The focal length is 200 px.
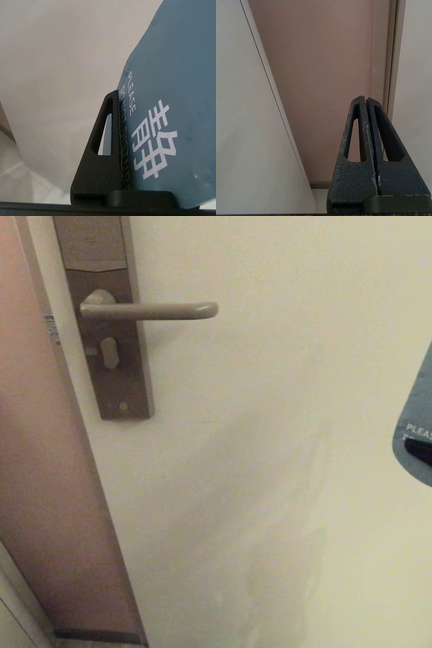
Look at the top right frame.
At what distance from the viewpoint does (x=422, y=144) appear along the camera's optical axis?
1.963 ft

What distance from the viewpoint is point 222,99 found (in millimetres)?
377

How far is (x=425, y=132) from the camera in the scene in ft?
1.862

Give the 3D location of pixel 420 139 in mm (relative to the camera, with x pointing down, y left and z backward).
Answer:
(101, -308, -588)

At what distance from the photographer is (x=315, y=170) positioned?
3.057 ft

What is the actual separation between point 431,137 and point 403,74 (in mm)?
251

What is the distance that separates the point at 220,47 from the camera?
382mm

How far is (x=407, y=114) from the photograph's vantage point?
1.752ft

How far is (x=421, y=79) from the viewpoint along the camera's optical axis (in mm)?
466

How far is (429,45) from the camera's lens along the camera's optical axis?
0.413 meters

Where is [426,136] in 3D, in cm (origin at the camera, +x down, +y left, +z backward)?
(9.2, -32.3, -57.8)

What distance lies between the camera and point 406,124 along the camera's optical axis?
559 millimetres

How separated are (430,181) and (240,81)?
0.729 metres

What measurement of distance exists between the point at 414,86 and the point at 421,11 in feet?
0.592

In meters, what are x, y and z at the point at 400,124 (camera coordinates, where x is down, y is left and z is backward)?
(0.049, -0.228, -0.559)
